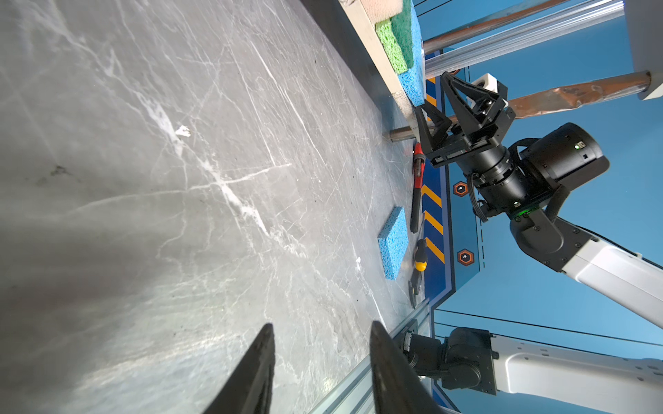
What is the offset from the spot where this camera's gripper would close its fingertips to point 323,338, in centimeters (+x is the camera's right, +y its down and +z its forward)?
(0.0, 7.2, 13.0)

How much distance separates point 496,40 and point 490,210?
0.660 m

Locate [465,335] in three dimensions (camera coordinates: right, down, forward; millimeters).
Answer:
(248, 217, 406)

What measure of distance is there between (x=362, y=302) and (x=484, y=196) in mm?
236

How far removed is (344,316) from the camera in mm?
260

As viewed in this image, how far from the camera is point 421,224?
64.4 cm

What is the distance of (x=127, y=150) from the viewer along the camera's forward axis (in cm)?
10.6

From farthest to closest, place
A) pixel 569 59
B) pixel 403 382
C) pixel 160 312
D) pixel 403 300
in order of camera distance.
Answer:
pixel 569 59 > pixel 403 300 > pixel 160 312 > pixel 403 382

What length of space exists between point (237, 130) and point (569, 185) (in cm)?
39.2

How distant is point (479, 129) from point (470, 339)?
32.6 centimetres

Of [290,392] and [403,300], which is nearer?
[290,392]

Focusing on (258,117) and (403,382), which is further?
(258,117)

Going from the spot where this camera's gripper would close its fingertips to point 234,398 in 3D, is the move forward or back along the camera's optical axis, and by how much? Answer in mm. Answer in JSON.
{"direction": "back", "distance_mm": 36}

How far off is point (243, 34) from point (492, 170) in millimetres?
330

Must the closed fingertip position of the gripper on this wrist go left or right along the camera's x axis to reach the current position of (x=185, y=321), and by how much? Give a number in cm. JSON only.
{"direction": "left", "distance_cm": 7.3}

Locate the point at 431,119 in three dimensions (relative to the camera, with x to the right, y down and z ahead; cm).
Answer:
(16.6, -12.1, 35.9)

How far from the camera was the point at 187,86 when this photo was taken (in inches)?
5.09

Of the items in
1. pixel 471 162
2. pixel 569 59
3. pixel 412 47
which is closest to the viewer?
pixel 412 47

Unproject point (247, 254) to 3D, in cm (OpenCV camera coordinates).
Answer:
(-5.2, 3.2, 15.7)

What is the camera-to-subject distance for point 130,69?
108mm

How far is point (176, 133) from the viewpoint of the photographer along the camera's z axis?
0.124 metres

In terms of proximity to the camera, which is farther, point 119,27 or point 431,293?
point 431,293

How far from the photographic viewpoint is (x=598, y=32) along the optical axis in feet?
2.022

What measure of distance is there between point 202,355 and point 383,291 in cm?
29.3

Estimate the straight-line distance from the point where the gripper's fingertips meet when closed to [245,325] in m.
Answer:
0.081

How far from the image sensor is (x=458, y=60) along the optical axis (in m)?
0.763

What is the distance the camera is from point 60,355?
8.6 centimetres
